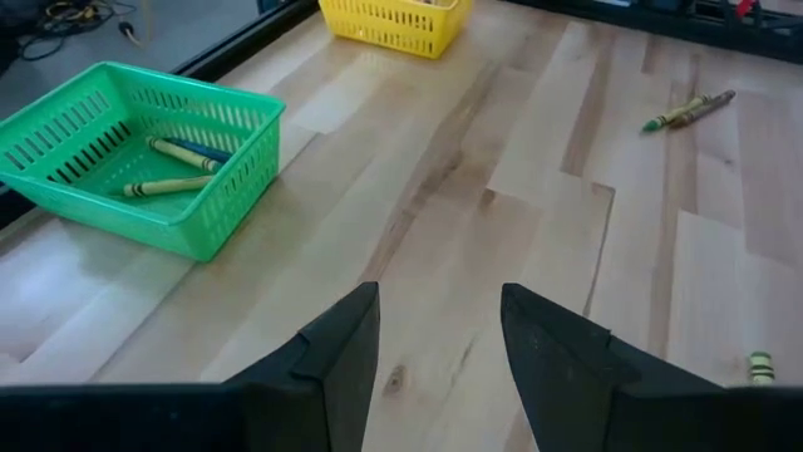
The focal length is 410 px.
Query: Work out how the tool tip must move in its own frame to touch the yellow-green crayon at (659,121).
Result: That's 8.1 inches right, 1.0 inches up and 10.1 inches forward.
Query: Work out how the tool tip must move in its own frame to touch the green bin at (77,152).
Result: That's 9.4 inches left, 0.4 inches up and 7.3 inches forward.
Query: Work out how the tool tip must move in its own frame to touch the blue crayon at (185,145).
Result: That's 7.0 inches left, 0.4 inches up and 8.4 inches forward.
